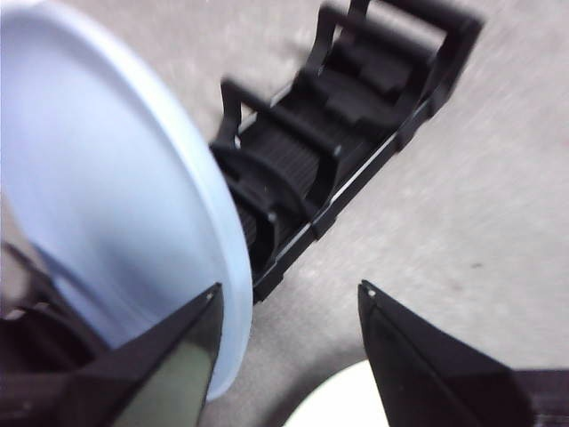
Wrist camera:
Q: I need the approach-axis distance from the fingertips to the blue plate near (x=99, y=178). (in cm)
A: 9.6
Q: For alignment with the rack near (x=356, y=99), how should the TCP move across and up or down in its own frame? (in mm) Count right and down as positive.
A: [57, -42]
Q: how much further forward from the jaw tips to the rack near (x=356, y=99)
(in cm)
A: 25.6
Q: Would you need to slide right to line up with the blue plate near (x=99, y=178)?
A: no
